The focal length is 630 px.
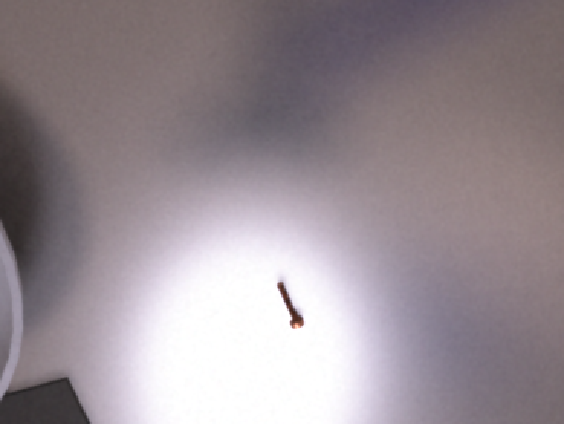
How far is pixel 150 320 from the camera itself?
0.233 meters

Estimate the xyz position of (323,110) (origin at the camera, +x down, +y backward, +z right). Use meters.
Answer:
(-0.034, -0.209, 0.014)

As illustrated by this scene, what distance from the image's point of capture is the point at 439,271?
22.9 centimetres

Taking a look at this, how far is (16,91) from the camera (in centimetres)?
20.5

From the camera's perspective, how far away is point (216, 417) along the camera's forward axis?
24.7cm

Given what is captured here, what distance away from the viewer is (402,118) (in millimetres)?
211

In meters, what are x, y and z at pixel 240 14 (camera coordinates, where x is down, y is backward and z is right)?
(-0.063, -0.199, -0.013)

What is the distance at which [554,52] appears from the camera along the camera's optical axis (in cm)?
20.5

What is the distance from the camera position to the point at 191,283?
9.01 inches

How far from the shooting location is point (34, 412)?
0.243 metres
